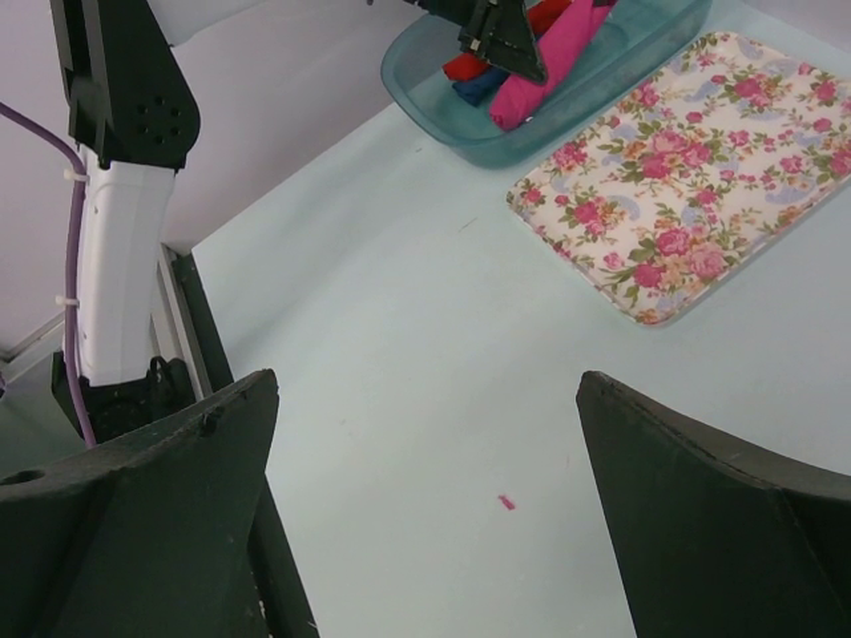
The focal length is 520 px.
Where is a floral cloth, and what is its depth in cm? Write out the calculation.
Pixel: (728, 145)
Edges: (576, 266), (821, 70)
Size in the image = √((821 - 576)² + (266 - 70)²) = 314 px
Actual size ≈ 29.9 cm
Distance = focal length · actual size / size in the image = 520 · 29.9 / 314 = 49.5 cm
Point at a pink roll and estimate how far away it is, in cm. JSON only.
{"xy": [577, 25], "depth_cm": 54.1}
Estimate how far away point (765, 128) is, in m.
0.486
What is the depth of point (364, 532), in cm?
45.8
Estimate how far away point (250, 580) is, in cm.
47.4
